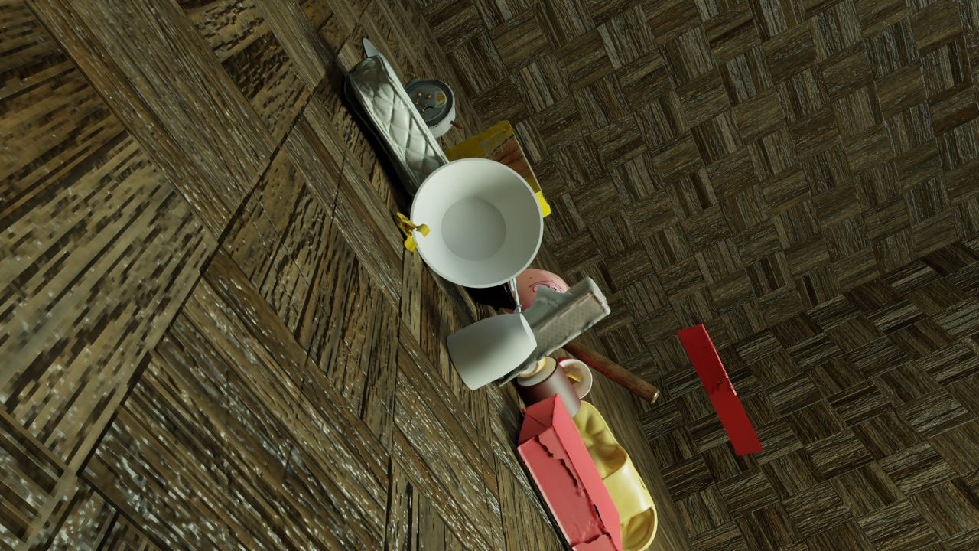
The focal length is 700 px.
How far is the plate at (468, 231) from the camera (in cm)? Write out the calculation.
Edges: (408, 217), (542, 217)
Real size ≈ 17.7 cm
Size in the image = 542 - 408 = 134 px
Distance from the camera = focal length × real size / size in the image = 700 × 17.7 / 134 = 92.5 cm
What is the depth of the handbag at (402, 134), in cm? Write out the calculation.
Edges: (355, 64), (426, 178)
Real size ≈ 18.4 cm
Size in the image = √((426 - 355)² + (178 - 64)²) = 134 px
Distance from the camera = focal length × real size / size in the image = 700 × 18.4 / 134 = 96.1 cm
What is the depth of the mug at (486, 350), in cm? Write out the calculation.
Edges: (454, 366), (530, 328)
Real size ≈ 10.2 cm
Size in the image = √((530 - 454)² + (366 - 328)²) = 85 px
Distance from the camera = focal length × real size / size in the image = 700 × 10.2 / 85 = 84.0 cm
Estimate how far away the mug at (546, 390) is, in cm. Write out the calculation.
Edges: (545, 358), (577, 413)
Real size ≈ 9.9 cm
Size in the image = √((577 - 545)² + (413 - 358)²) = 64 px
Distance from the camera = focal length × real size / size in the image = 700 × 9.9 / 64 = 108.3 cm
